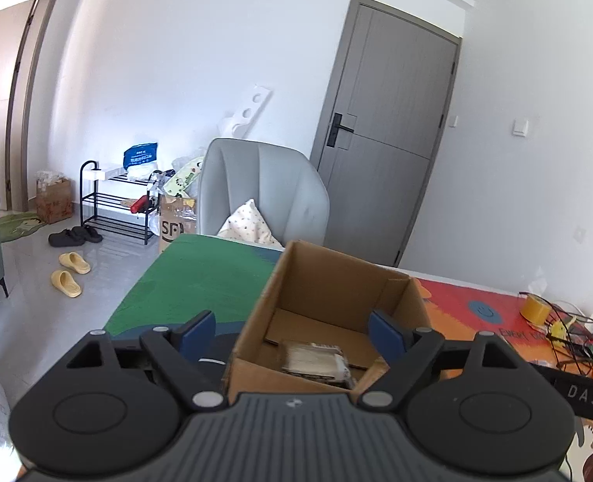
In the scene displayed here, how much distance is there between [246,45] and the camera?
155.7 cm

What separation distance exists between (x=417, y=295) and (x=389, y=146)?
1783 millimetres

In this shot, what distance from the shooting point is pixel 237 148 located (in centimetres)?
86.9

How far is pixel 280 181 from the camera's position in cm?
95.9

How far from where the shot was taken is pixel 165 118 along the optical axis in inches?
67.55

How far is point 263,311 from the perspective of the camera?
22.9 cm

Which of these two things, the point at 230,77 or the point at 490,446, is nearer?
the point at 490,446

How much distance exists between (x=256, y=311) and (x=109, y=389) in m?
0.149

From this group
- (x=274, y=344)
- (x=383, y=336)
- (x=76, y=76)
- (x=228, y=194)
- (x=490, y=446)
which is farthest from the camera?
(x=76, y=76)

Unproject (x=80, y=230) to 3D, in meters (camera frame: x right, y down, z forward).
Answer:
(-1.514, -0.078, 1.619)

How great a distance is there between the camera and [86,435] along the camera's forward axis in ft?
0.121

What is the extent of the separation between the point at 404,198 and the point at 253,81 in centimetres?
132.7

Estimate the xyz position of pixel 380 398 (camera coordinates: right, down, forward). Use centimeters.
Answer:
(2.0, 3.7, 6.0)

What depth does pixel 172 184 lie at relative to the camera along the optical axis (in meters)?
1.541

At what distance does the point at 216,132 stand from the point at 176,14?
0.975 m

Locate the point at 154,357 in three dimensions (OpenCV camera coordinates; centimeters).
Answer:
(-4.2, 3.4, 7.3)

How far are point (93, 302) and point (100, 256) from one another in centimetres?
48.1

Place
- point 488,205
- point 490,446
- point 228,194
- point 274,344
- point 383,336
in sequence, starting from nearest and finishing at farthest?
point 490,446, point 383,336, point 274,344, point 228,194, point 488,205

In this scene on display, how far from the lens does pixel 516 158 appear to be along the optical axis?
104.9cm

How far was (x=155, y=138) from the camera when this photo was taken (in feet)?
5.789

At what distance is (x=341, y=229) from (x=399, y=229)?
452 mm

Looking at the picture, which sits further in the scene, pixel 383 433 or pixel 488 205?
pixel 488 205

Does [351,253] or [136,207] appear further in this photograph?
[351,253]
